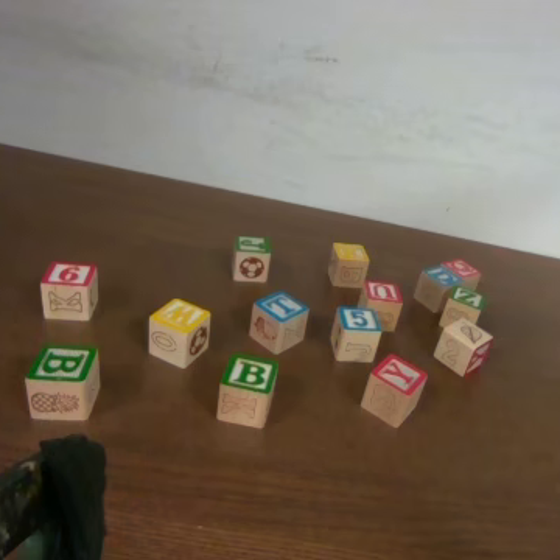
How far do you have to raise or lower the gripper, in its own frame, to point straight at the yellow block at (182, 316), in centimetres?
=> Shift 10.0 centimetres down.
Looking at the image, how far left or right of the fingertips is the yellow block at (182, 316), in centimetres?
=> Probably 11.6 centimetres left.
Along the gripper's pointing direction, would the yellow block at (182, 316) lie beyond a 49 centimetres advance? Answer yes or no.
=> no
